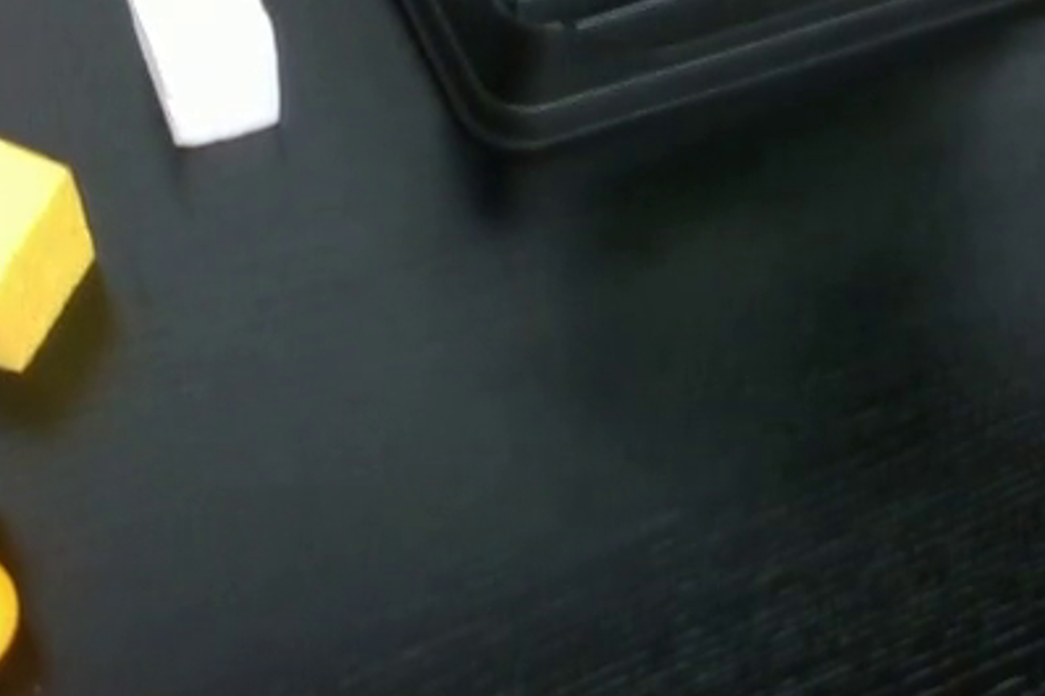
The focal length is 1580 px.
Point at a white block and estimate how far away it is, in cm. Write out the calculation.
Location: (195, 1)
Edges: (146, 55), (265, 15)
Span in the image = √((265 − 146)² + (55 − 15)²) = 126 px
True span ≈ 3.0 cm
Distance from the camera = focal length × true span / span in the image = 1580 × 3.0 / 126 = 37.6 cm
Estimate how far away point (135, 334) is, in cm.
38.4
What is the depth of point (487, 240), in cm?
41.0
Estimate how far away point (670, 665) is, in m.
0.361
